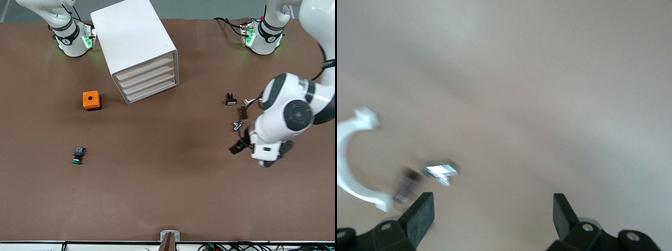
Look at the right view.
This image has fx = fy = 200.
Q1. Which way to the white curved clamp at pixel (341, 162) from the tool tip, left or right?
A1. left

